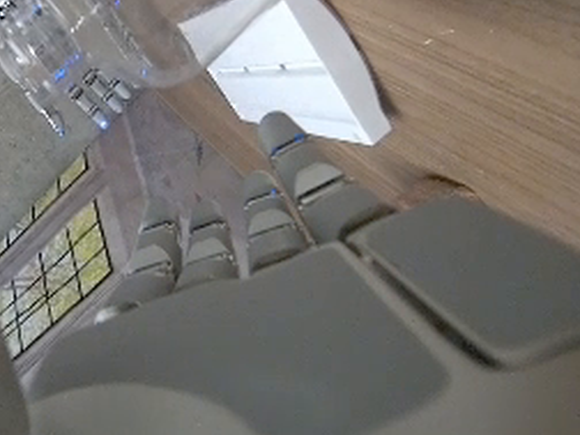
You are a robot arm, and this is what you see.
As far as I can tell, pixel (109, 252) is eighty-nine centimetres from the camera.
As far as I can tell, pixel (413, 14) is twenty-nine centimetres from the camera.
For pixel (49, 270) versus pixel (344, 116), the deeper object is pixel (49, 270).
Seen from the camera, pixel (512, 77) lies at a depth of twenty-seven centimetres.
Of pixel (238, 141) and pixel (8, 205), the lower depth value goes to pixel (238, 141).
The Euclidean distance from pixel (8, 205) to pixel (49, 270) measures thirty-one centimetres.
